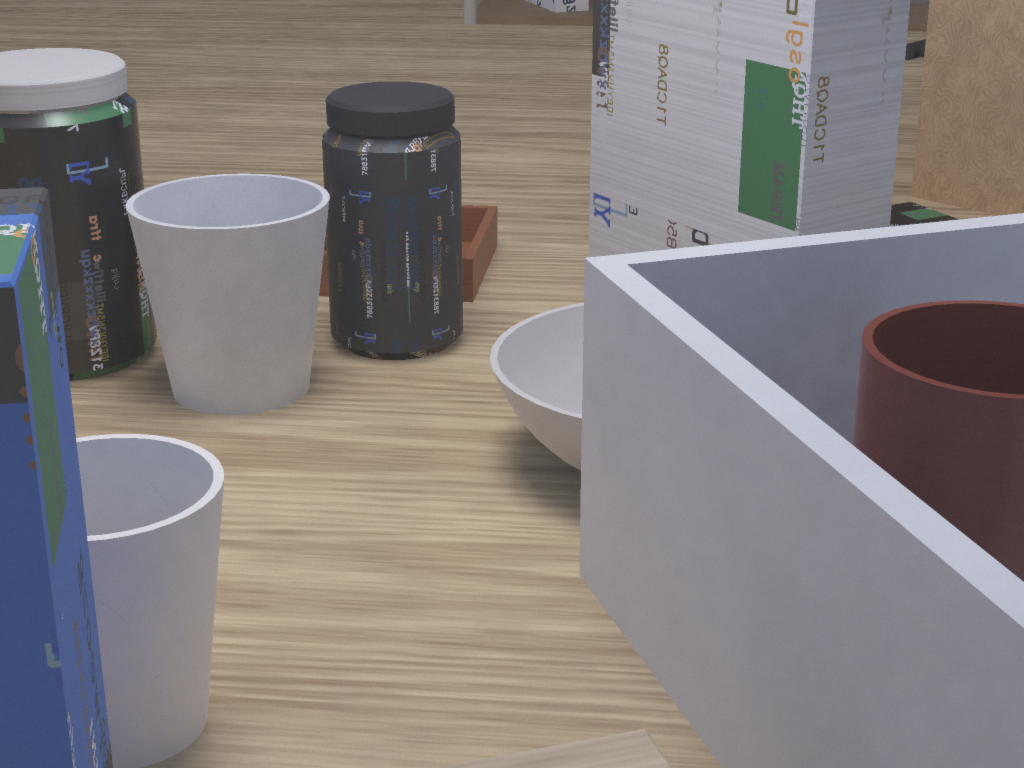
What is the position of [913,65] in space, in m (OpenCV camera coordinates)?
(0.356, -0.283, 1.442)

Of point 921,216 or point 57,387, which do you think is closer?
point 57,387

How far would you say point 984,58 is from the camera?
98.6cm

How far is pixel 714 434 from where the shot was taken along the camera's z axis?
0.456 metres

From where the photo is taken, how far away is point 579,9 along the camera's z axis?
165.5 cm

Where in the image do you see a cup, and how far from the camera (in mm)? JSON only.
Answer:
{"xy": [233, 285], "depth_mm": 689}

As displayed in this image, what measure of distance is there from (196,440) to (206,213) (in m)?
0.119

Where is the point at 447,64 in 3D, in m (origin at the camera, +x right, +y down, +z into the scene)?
(-0.057, -0.285, 1.447)

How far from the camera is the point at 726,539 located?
457 millimetres

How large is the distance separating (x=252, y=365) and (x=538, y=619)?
215 mm

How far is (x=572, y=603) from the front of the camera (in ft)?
1.864

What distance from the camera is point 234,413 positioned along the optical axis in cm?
72.1

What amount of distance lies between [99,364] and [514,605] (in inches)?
11.14

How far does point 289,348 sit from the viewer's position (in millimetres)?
718

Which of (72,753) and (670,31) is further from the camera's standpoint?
(670,31)

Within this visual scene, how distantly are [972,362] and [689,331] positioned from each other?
0.346ft

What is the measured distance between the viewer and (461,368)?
773mm

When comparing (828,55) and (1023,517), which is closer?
(1023,517)
